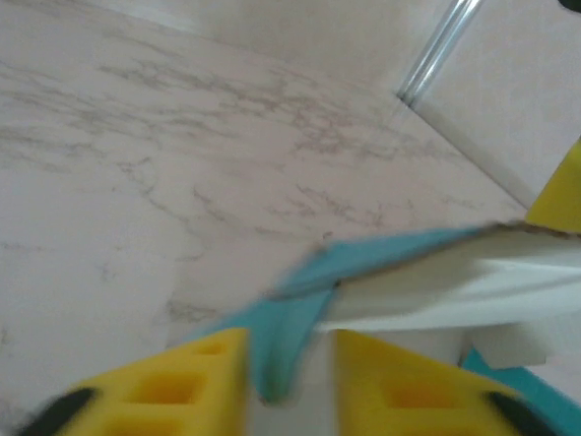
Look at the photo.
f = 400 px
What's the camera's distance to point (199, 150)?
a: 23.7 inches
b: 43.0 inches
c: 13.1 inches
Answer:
c
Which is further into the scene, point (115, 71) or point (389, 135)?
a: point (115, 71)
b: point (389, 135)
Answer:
b
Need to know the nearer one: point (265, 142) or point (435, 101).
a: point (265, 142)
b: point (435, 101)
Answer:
a
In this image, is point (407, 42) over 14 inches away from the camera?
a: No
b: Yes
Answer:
b
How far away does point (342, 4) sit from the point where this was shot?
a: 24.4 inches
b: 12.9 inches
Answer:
a
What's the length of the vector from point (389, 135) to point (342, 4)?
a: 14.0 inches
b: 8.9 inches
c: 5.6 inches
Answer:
b
